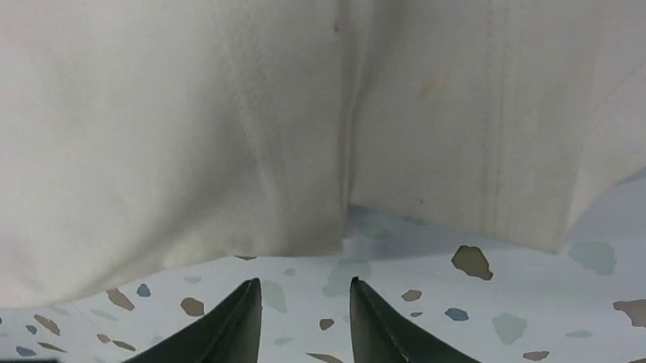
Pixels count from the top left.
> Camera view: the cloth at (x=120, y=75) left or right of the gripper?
The answer is left.
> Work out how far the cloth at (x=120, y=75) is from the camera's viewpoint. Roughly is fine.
Estimated at 0.11 m.
